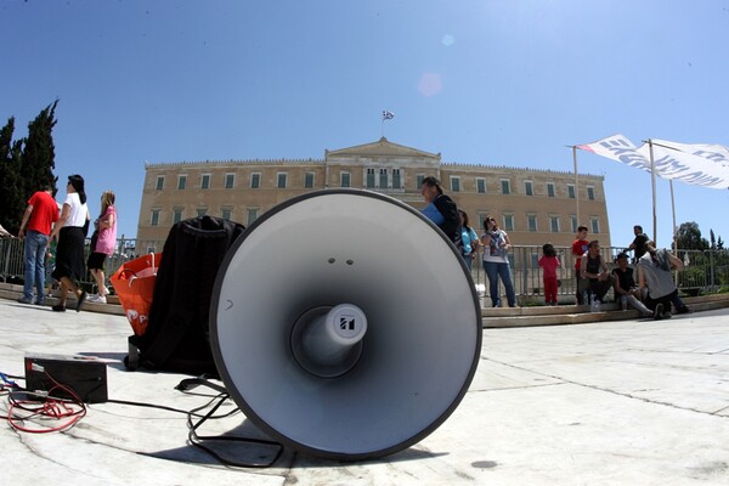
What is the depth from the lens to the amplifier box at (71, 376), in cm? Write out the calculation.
Edge pixels: (24, 377), (107, 381)
Real size across the view ~ 34.2 cm
Size in the image = sqrt((107 - 24)**2 + (381 - 377)**2) = 83 px
Focal length ~ 430 px
Distance = focal length * real size / size in the image = 430 * 34.2 / 83 = 177.2 cm
